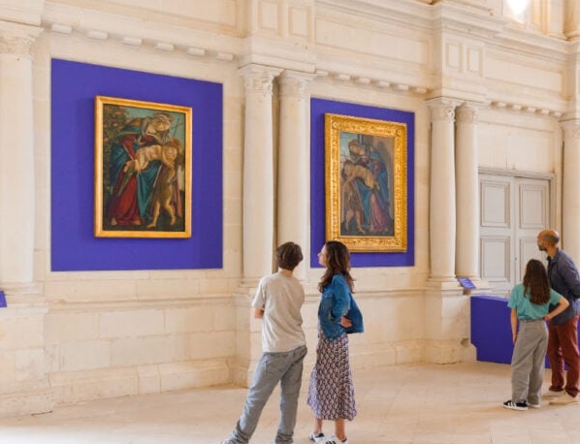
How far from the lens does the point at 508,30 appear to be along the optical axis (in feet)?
38.2

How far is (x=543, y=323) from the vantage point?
733cm

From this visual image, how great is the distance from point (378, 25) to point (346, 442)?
630 cm

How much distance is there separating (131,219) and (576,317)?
500 cm

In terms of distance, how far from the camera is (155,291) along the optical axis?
8.68 meters

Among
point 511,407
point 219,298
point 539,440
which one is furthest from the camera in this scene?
point 219,298

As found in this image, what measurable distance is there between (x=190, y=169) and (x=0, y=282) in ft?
8.18

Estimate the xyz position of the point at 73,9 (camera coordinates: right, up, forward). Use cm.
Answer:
(-229, 225, 800)

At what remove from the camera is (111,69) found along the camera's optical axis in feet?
27.5

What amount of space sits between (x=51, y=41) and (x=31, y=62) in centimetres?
47

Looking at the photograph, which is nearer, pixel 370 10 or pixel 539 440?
pixel 539 440

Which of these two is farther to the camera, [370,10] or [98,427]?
[370,10]

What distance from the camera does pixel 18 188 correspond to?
751 cm

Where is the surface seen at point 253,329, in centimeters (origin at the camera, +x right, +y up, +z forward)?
(-43, -126, 889)

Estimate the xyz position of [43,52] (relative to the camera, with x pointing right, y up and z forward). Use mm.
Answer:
(-2587, 1776, 7952)

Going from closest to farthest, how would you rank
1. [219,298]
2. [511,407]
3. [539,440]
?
1. [539,440]
2. [511,407]
3. [219,298]

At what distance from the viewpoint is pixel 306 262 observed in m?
9.75

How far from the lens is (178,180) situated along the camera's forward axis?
8775 mm

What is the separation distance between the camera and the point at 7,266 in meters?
7.44

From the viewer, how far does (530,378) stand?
25.2ft

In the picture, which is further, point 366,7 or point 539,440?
point 366,7

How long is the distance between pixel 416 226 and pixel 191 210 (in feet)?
11.9

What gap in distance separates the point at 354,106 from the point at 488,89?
2526mm
